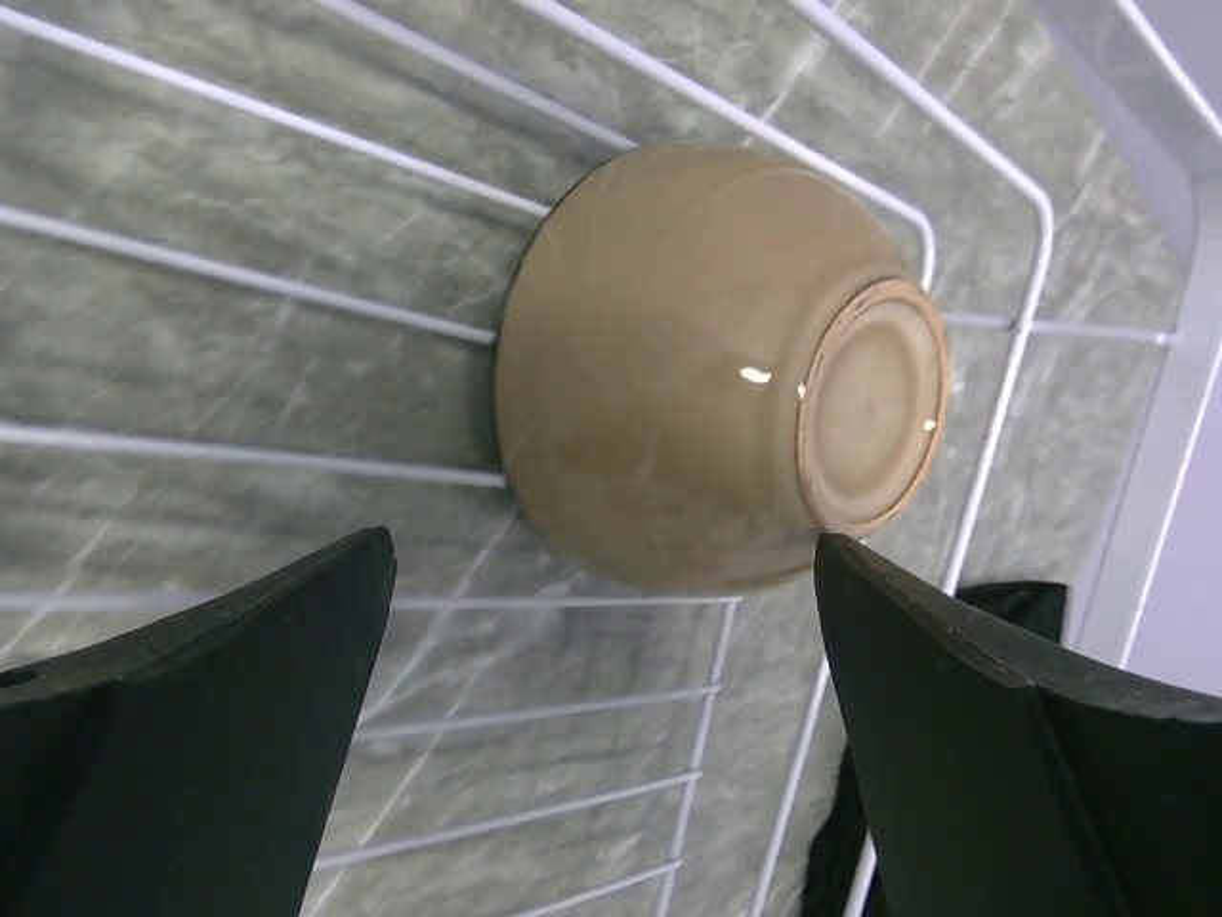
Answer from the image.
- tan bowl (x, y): (707,365)
